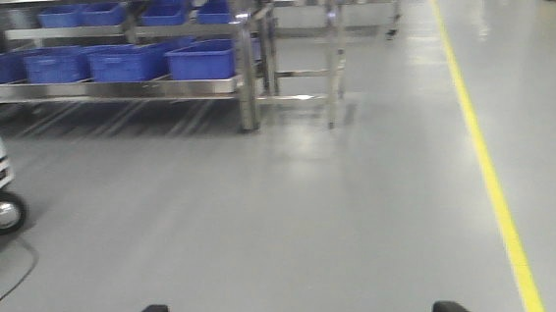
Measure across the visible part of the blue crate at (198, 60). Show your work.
Physical size ≈ 36.8 cm
Edges: (169, 63), (233, 57)
Apparent size = √((233 − 169)² + (63 − 57)²) = 64 px
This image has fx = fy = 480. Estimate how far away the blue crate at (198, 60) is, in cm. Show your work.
Distance from the camera = focal length × physical size ÷ apparent size = 480 × 36.8 ÷ 64 = 276.0 cm
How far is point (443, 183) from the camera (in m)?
2.275
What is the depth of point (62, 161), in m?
2.831
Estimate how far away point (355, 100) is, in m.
3.357
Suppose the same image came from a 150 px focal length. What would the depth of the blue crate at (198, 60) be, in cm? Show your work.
Distance from the camera = focal length × physical size ÷ apparent size = 150 × 36.8 ÷ 64 = 86.2 cm
